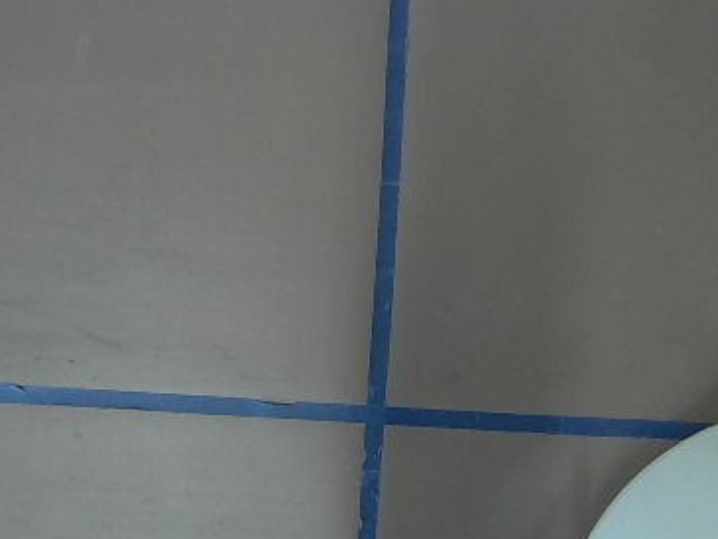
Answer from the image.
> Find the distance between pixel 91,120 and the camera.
462 millimetres
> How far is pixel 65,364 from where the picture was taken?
470 millimetres
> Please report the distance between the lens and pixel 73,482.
475 millimetres
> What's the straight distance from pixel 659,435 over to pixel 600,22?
214 millimetres
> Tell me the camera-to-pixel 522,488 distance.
484 millimetres
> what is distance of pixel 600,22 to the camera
468 millimetres
